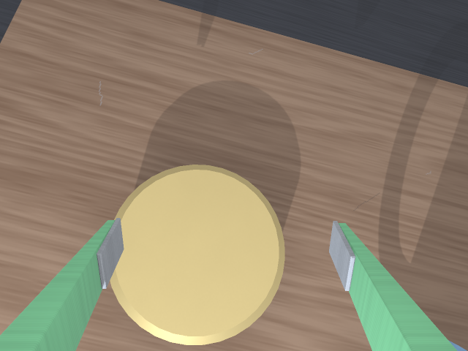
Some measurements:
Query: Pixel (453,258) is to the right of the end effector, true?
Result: yes
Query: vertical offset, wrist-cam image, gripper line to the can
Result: It's 1.1 inches down.
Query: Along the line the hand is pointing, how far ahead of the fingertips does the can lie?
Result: About 1.0 inches along the axis.
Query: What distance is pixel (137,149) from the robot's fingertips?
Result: I estimate 4.1 inches.
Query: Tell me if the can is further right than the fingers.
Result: no
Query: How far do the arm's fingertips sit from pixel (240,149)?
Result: 3.9 inches from the fingertips.
